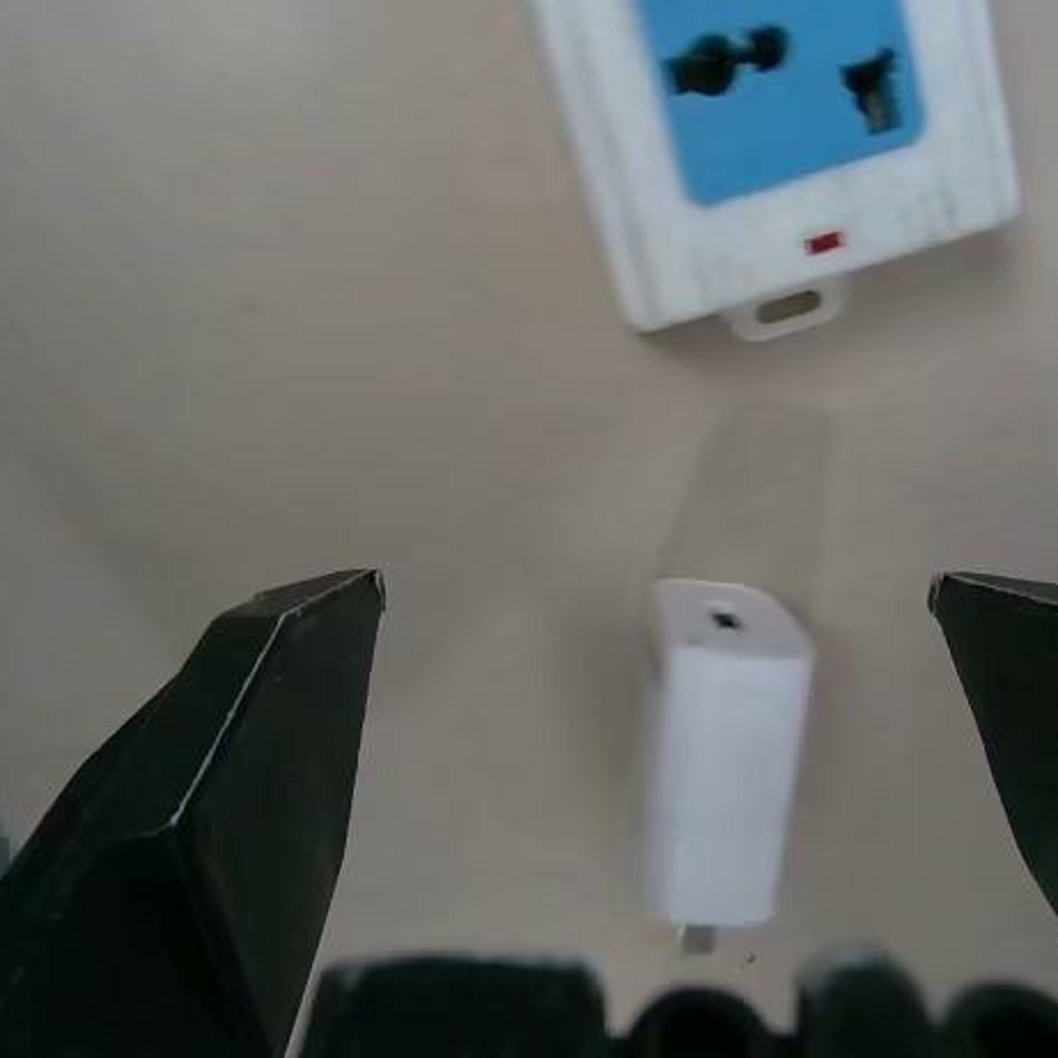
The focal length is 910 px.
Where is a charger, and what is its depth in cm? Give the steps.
Position in the image: (724, 751)
Endpoints: (722, 926), (736, 584)
Span in the image = sqrt((736 - 722)^2 + (926 - 584)^2) = 342 px
Real span ≈ 5.8 cm
Distance from the camera = focal length * real span / span in the image = 910 * 5.8 / 342 = 15.4 cm
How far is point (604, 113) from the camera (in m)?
0.131
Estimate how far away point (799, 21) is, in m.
0.124
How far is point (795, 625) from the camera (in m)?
0.156
